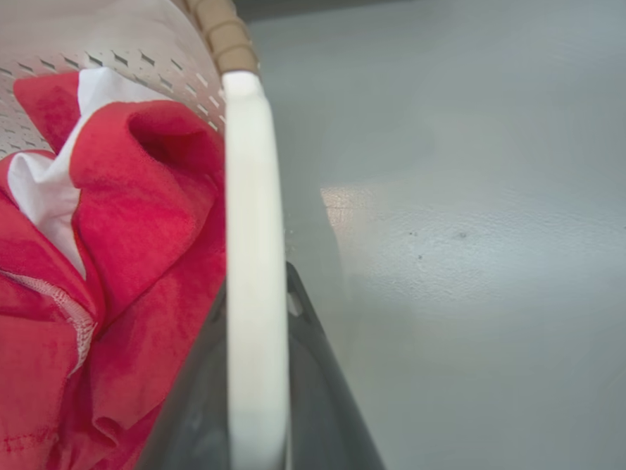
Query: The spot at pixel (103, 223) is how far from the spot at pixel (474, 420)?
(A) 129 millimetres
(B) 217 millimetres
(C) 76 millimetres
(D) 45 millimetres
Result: B
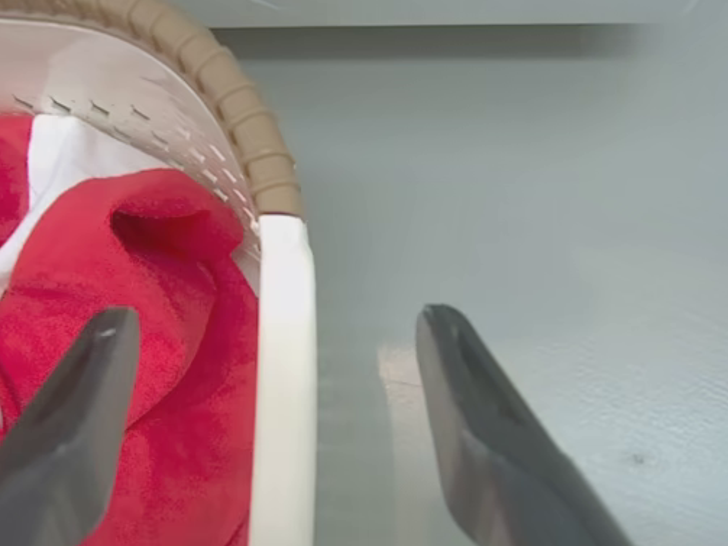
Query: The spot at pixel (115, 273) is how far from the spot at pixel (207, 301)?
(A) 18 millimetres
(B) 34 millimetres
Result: B
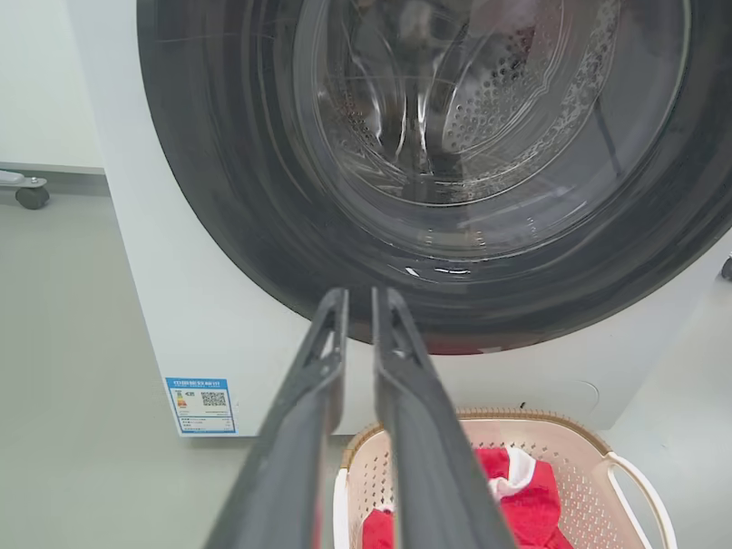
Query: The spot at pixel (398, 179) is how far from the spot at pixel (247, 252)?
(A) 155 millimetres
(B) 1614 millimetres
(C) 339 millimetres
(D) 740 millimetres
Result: A
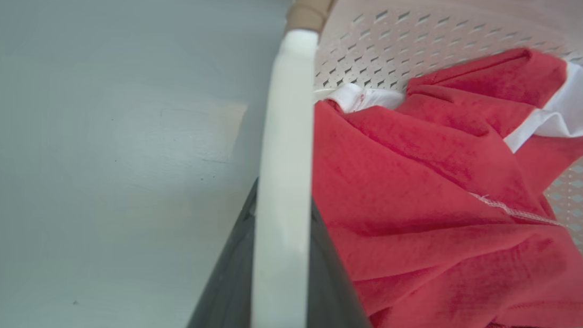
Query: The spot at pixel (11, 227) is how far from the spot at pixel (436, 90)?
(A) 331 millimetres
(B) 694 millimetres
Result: A
